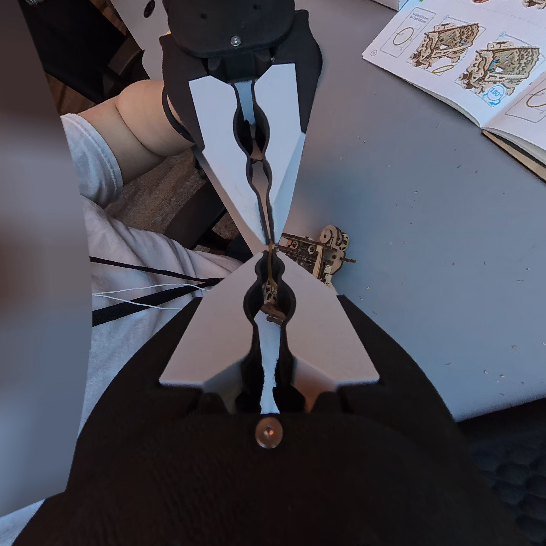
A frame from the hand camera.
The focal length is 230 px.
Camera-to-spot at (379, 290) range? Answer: 23 cm.
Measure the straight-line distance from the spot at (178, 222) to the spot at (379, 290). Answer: 46 cm.
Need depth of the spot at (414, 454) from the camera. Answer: 5 cm.
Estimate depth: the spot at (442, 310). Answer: 21 cm.
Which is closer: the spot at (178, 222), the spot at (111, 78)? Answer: The spot at (178, 222).
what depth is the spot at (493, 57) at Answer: 20 cm.
